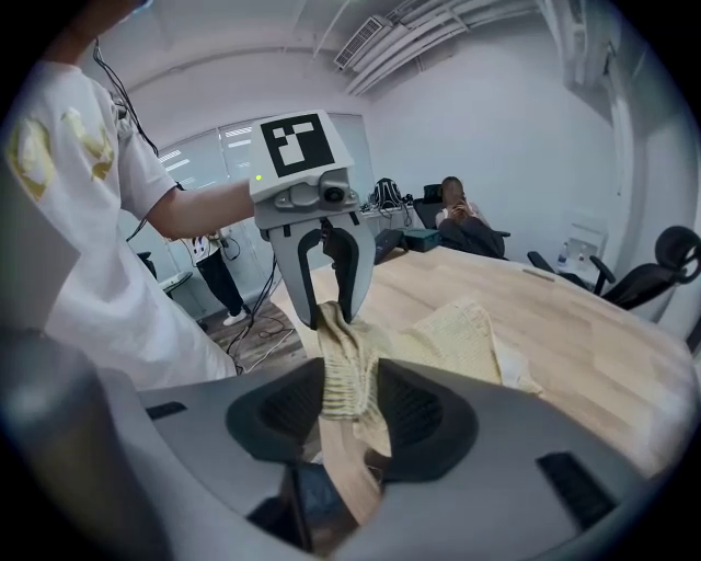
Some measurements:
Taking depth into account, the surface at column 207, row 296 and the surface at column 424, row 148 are 3.62 m apart.
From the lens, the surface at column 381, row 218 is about 2.21 m away.
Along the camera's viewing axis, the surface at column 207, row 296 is 1.92 m out.
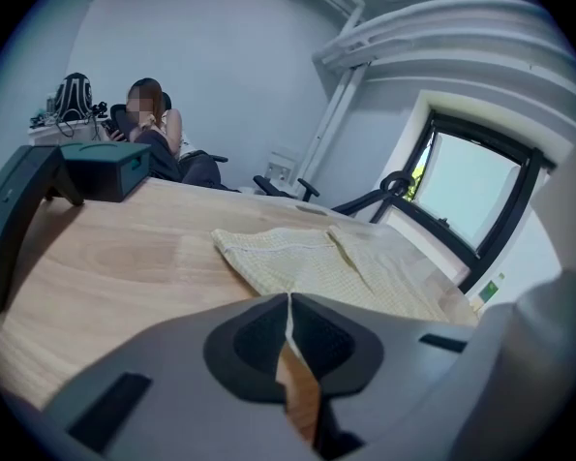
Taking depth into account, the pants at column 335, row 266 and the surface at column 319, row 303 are 0.14 m apart.
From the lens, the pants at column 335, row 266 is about 0.23 m away.
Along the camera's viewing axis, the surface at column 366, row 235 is 0.45 m out.
